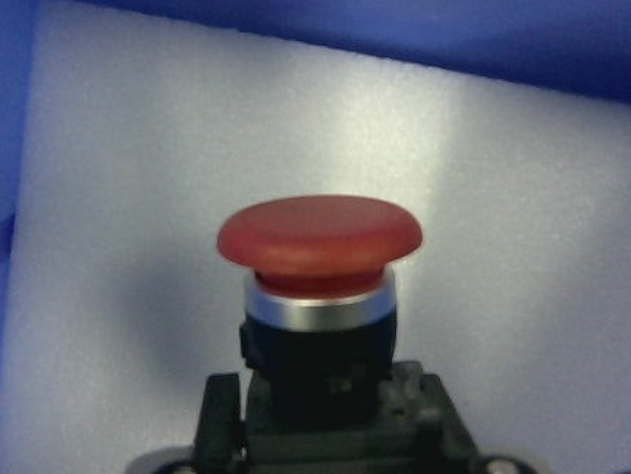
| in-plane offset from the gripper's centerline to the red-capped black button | 0 cm left, then 5 cm up |
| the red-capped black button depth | 13 cm |
